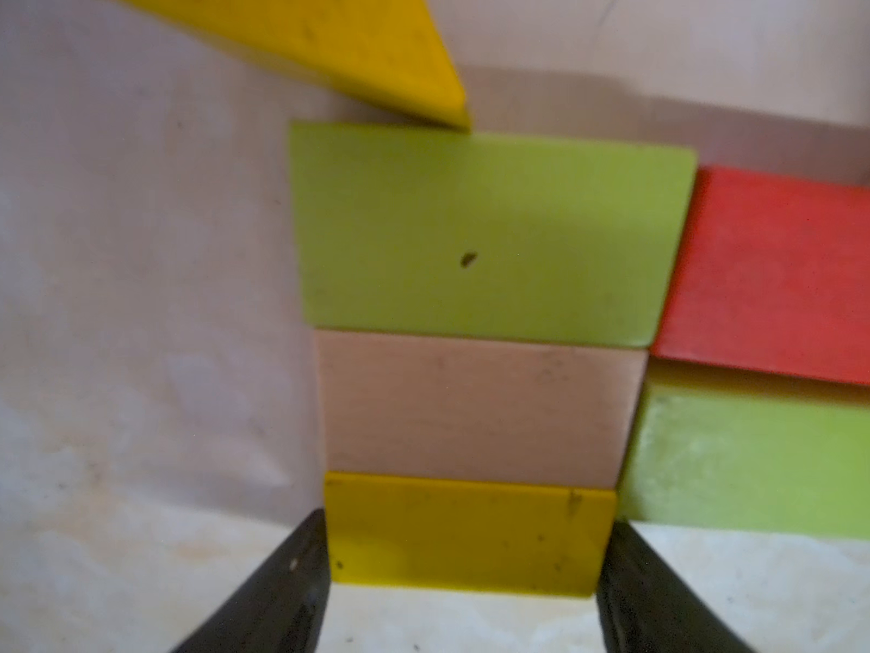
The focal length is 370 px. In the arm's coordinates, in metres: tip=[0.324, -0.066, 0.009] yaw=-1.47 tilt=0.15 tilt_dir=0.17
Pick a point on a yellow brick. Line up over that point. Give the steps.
Yellow brick: pixel (470, 542)
Where the gripper would land: (461, 530)
Error right in the image ≈ 0.001 m
Error up in the image ≈ 0.012 m, ignoring height (the point only appears below the landing spot because of the viewpoint)
Image right, in the arm's axes = (cos(yaw), sin(yaw)) = (cos(-1.47), sin(-1.47)) = (0.101, -0.995)
Image up, in the arm's axes = (-sin(yaw), cos(yaw)) = (0.995, 0.101)
Move = error right × image right + error up × image up = 0.001 × (0.101, -0.995) + 0.012 × (0.995, 0.101) = (0.012, 0.000) m
New position = tip + move = (0.324, -0.066) + (0.012, 0.000) = (0.336, -0.066) m
Distance to move = √(0.012² + 0.000²) = 0.012 m
Lined up already (within 0.02 m)? 0.012 < 0.02, so yes
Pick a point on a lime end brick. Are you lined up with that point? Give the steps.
Lime end brick: pixel (486, 238)
Where the gripper would land: (461, 530)
Error right in the image ≈ 0.004 m
Error up in the image ≈ 0.072 m
Image right, in the arm's axes = (cos(yaw), sin(yaw)) = (cos(-1.47), sin(-1.47)) = (0.101, -0.995)
Image up, in the arm's axes = (-sin(yaw), cos(yaw)) = (0.995, 0.101)
Move = error right × image right + error up × image up = 0.004 × (0.101, -0.995) + 0.072 × (0.995, 0.101) = (0.072, 0.003) m
New position = tip + move = (0.324, -0.066) + (0.072, 0.003) = (0.396, -0.063) m
Distance to move = √(0.072² + 0.003²) = 0.072 m
Lined up (within 0.02 m)? 0.072 ≥ 0.02, so no
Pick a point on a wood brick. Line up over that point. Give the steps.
Wood brick: pixel (475, 406)
Where the gripper would land: (461, 530)
Error right in the image ≈ 0.002 m
Error up in the image ≈ 0.043 m
Image right, in the arm's axes = (cos(yaw), sin(yaw)) = (cos(-1.47), sin(-1.47)) = (0.101, -0.995)
Image up, in the arm's axes = (-sin(yaw), cos(yaw)) = (0.995, 0.101)
Move = error right × image right + error up × image up = 0.002 × (0.101, -0.995) + 0.043 × (0.995, 0.101) = (0.043, 0.002) m
New position = tip + move = (0.324, -0.066) + (0.043, 0.002) = (0.367, -0.064) m
Distance to move = √(0.043² + 0.002²) = 0.043 m
Lined up already (within 0.02 m)? 0.043 ≥ 0.02, so no
